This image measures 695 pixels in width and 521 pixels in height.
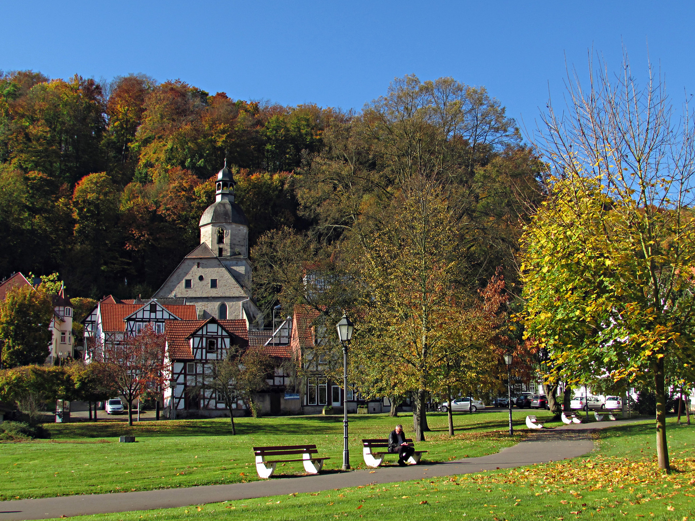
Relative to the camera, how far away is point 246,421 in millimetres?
34625

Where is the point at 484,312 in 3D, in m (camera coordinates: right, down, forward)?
(6.10, 2.31, 27.56)

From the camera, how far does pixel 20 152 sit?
72125 millimetres

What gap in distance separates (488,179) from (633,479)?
32.6 metres

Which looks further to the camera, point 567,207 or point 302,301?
point 302,301

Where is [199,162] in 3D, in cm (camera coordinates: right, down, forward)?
(-1914, -1260, 7975)

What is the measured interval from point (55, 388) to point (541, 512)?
30.2 m

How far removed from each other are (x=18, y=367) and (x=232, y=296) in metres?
28.9

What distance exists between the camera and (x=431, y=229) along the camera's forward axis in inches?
1001

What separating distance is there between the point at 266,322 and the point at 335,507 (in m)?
29.7

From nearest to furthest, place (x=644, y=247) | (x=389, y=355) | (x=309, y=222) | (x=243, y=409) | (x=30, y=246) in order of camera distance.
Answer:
(x=644, y=247) < (x=389, y=355) < (x=243, y=409) < (x=30, y=246) < (x=309, y=222)

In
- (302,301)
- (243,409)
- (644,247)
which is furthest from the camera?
(243,409)

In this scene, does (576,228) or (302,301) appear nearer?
(576,228)

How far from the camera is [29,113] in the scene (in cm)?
7638

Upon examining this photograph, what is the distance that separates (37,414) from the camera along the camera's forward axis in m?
27.8

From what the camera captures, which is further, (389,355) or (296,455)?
(389,355)

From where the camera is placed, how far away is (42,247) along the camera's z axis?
2633 inches

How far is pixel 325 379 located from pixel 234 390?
7.61m

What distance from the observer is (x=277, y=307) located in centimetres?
4003

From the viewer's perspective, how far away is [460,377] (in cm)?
2300

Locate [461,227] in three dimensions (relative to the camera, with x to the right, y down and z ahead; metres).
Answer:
(6.71, -1.91, 36.34)

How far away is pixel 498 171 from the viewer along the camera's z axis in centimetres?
4203

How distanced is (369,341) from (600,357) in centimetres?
1313
